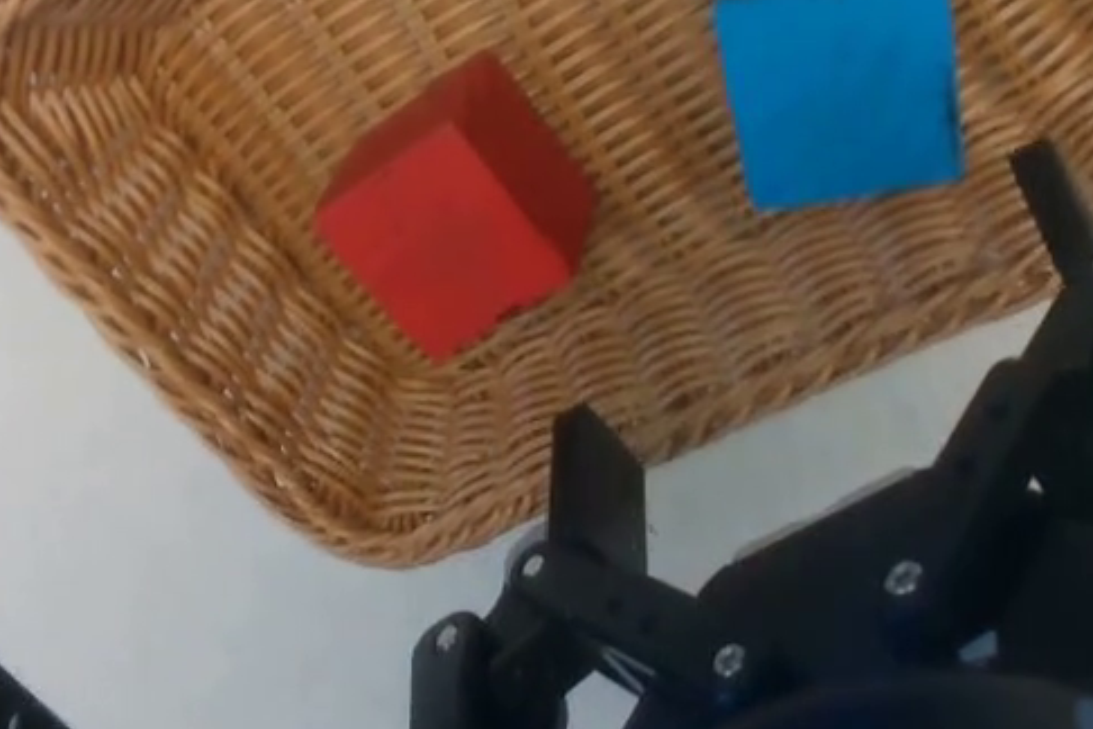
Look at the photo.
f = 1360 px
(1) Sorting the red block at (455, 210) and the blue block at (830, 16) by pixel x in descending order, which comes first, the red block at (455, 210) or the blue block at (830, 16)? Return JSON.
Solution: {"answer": "the blue block"}
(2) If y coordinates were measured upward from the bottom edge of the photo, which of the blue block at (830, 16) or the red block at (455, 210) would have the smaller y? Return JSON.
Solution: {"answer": "the red block"}
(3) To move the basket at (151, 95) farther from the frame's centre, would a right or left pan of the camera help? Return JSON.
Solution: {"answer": "right"}
